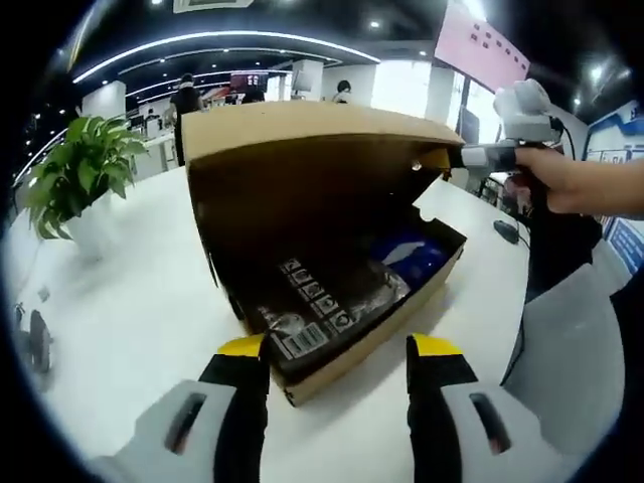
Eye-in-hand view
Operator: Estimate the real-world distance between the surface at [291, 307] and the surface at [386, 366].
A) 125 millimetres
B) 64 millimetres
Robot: A)
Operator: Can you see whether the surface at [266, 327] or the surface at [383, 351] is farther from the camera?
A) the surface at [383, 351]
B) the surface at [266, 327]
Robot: A)
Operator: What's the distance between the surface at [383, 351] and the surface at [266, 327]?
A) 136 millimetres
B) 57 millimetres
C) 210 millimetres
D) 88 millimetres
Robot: A)
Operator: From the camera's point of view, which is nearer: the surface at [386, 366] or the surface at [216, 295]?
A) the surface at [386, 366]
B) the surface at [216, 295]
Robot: A)
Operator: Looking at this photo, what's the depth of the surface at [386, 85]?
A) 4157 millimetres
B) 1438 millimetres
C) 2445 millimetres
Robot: A)
